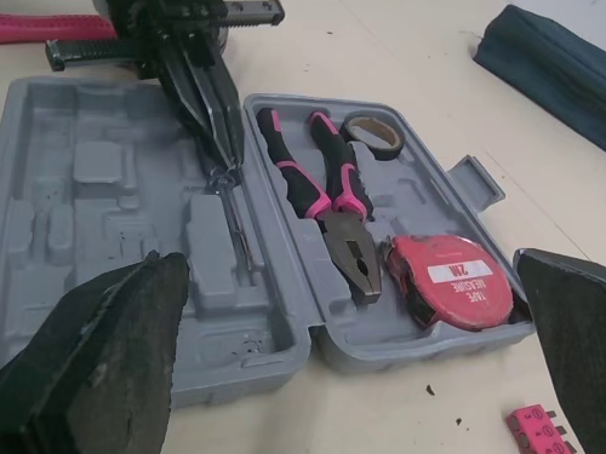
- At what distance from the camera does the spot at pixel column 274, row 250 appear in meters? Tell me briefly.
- I'd say 0.222 meters.
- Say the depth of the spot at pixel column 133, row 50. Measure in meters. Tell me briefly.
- It's about 0.250 meters away.
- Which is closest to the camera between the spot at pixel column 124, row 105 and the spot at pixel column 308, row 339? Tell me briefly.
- the spot at pixel column 308, row 339
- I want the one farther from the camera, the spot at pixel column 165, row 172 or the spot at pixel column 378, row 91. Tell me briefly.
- Looks like the spot at pixel column 378, row 91.
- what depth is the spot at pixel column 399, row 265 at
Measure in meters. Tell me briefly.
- Close to 0.242 meters.
